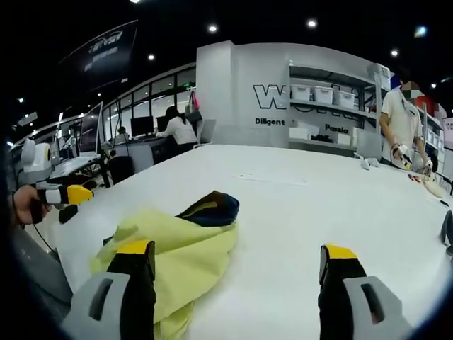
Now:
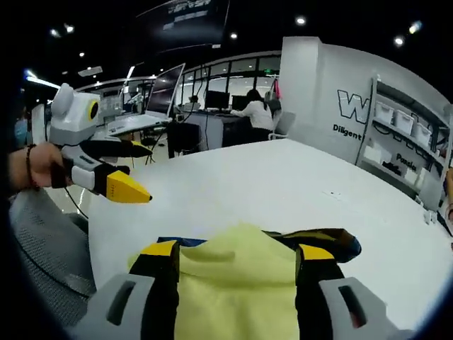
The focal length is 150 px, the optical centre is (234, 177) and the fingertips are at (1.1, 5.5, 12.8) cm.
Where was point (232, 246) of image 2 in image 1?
[134, 221]
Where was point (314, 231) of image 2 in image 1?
[201, 202]
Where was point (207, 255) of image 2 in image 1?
[123, 233]
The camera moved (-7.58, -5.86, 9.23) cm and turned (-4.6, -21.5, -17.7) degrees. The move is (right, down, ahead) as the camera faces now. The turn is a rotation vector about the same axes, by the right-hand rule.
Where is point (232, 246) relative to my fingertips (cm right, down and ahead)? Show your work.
Match in image 1: (134, 221)
Lens distortion: large, but it mostly cancels out here
Corrected for the turn = (134, 221) rotated by (4.6, 21.5, 17.7) degrees = (197, 183)
Parallax in y = 183 - 246 = -63 px
Pixels from centre = 183 - 177 = 6 px
Depth = (focal length * move down - pixels from centre * move ahead) / parallax = (150 * (-5.86) - 6 * 9.23) / (-63) = (-879 - 55.38) / (-63) = -934.38 / (-63) = 14.8 cm
Right of the camera ≈ -0.2 cm
Down from the camera ≈ 7.4 cm
From the fingertips = (right, down, depth) - fingertips = (-0.2, 7.4, 14.8) - (1.1, 5.5, 12.8) = (-1.3, 1.9, 2.0) cm
Between the fingers? no
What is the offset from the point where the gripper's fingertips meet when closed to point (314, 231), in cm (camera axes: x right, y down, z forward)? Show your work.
Match in image 1: (201, 202)
Lens distortion: too large to triangulate
Depth by eye ≈ 18.5 cm
Right of the camera ≈ 11.6 cm
Down from the camera ≈ 7.9 cm
From the fingertips = (right, down, depth) - fingertips = (11.6, 7.9, 18.5) - (1.1, 5.5, 12.8) = (10.5, 2.4, 5.7) cm
Between the fingers? no
